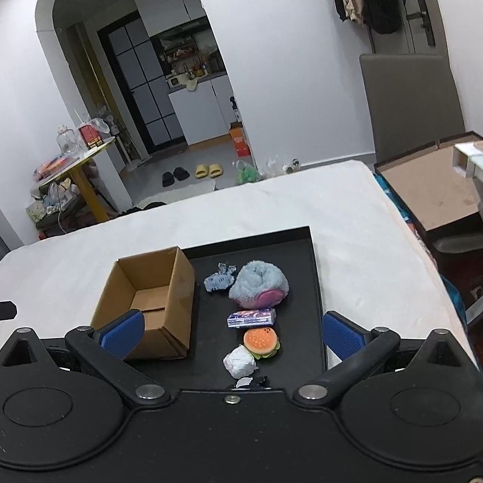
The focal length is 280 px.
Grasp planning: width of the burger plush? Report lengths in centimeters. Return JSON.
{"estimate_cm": 5.2}
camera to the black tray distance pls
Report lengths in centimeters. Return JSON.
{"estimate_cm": 38.6}
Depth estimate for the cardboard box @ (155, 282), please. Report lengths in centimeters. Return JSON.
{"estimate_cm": 58.6}
